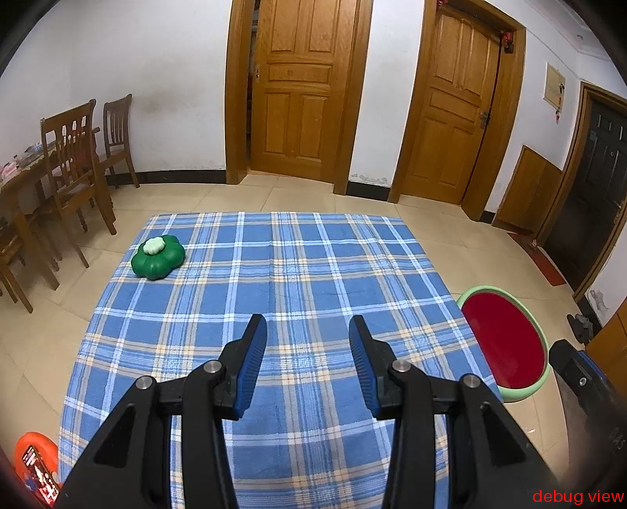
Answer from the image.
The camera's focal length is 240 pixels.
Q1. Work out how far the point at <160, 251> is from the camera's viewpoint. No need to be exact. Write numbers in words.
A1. Thirty-three centimetres

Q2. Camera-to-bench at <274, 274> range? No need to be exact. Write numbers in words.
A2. Thirty-five centimetres

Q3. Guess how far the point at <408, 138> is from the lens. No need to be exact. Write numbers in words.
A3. One hundred fifty-three centimetres

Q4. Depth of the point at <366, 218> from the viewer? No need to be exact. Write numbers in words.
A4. Fifty centimetres

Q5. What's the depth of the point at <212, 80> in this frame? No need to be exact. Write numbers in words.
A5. One hundred thirty centimetres

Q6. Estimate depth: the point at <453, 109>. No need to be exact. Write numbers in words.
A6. One hundred forty-eight centimetres

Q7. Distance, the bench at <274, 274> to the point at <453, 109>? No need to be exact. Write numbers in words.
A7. Two hundred fourteen centimetres

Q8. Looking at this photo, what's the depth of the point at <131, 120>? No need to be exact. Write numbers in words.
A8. One hundred forty-three centimetres

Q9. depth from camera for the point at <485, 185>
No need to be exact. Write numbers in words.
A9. One hundred sixty-nine centimetres

